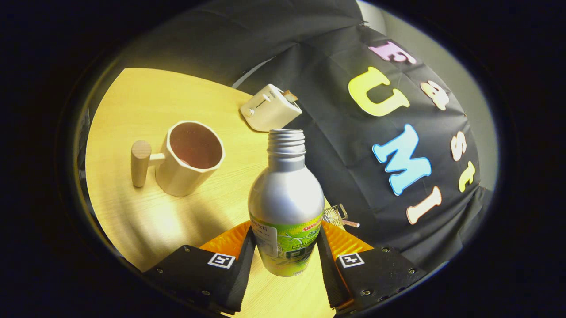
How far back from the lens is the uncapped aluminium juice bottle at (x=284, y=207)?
It's roughly 0.090 m from the lens.
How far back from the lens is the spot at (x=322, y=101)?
It's roughly 0.712 m from the lens.
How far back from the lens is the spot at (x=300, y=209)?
It's roughly 0.092 m from the lens.
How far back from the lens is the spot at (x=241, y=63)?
It's roughly 0.722 m from the lens.
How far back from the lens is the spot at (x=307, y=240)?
It's roughly 0.104 m from the lens.
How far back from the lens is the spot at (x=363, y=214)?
It's roughly 0.683 m from the lens.
